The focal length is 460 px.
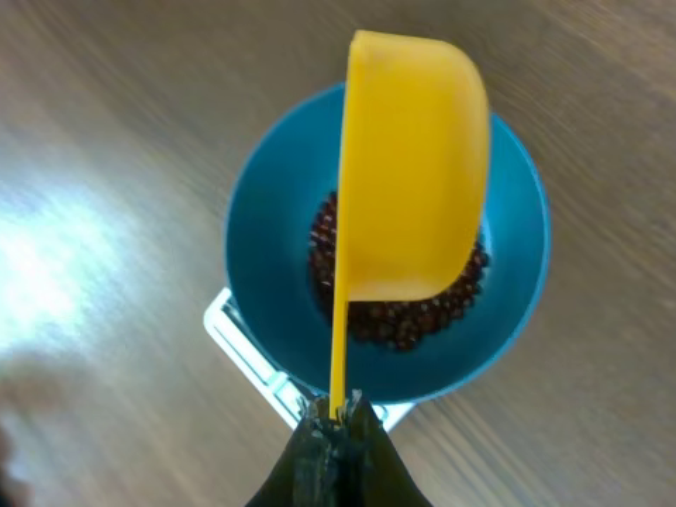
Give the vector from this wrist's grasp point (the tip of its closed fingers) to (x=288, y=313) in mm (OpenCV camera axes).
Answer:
(-32, 2, 185)

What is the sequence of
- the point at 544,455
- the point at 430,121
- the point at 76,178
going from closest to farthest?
the point at 430,121 → the point at 544,455 → the point at 76,178

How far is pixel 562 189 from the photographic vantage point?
1.006 ft

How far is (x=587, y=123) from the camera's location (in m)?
0.31

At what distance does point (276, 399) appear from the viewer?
1.081ft

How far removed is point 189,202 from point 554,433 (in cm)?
32.4

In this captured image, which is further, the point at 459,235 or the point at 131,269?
the point at 131,269

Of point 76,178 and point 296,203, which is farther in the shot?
point 76,178

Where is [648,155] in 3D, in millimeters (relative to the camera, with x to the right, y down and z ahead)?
(205, -64, 294)

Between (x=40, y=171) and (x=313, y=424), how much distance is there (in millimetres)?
469

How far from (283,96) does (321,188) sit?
0.372 feet

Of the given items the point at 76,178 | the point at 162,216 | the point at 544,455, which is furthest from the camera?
the point at 76,178

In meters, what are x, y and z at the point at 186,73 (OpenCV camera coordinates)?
(-0.133, -0.158, 0.403)

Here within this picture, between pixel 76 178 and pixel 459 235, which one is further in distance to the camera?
pixel 76 178

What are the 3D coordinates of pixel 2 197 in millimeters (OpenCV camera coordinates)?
(-327, -54, 447)

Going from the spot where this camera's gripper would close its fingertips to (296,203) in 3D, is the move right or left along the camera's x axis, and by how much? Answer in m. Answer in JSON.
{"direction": "left", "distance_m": 0.029}

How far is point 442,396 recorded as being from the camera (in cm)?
31.2

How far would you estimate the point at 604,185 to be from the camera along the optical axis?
30.0 centimetres

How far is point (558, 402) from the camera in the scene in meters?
0.29

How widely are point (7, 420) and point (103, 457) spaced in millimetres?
110

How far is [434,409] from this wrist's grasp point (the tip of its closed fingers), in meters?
0.24

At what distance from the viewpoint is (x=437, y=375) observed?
23.8cm

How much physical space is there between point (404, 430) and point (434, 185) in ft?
0.87

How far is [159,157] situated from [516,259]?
12.18 inches

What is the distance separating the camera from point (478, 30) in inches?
13.21

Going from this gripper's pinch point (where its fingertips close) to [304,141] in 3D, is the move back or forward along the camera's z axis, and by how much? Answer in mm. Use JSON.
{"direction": "forward", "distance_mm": 178}

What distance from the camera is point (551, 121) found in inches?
12.36
